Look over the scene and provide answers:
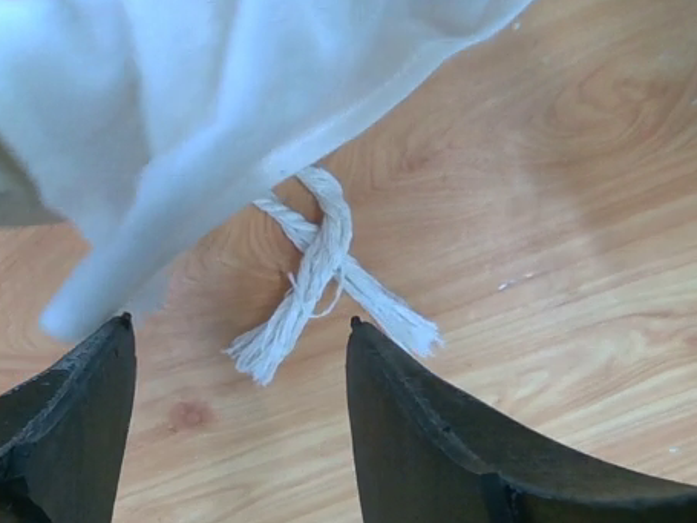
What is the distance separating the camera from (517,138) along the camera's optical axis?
0.25 m

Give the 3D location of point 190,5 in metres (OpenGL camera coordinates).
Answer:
(-0.027, 0.043, -0.109)

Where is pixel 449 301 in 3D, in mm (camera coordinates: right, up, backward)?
(36, -15, -250)

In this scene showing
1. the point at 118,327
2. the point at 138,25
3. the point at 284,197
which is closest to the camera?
the point at 138,25

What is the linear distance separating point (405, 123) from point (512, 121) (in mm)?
38

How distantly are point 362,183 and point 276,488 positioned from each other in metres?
0.12

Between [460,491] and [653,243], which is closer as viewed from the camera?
[460,491]

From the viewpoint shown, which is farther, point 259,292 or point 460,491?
point 259,292

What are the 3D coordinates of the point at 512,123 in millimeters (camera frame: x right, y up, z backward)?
(57, 49, -246)

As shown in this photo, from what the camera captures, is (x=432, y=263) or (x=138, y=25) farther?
(x=432, y=263)

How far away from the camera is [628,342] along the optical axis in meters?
0.26

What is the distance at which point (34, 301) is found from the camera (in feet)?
0.79

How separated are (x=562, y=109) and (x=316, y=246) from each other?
100 millimetres

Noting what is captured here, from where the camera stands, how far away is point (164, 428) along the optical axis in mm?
247

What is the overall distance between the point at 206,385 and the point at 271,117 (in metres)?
0.15

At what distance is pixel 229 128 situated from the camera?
0.12 metres

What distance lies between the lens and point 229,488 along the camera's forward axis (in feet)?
0.82

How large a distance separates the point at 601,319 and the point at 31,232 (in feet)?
0.70

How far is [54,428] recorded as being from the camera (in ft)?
0.26

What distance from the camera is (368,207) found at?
24.5 centimetres

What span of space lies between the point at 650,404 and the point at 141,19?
0.746ft

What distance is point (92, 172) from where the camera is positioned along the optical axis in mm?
129

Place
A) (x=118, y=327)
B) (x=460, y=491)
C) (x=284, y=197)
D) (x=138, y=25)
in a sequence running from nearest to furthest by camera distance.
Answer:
(x=460, y=491) < (x=138, y=25) < (x=118, y=327) < (x=284, y=197)
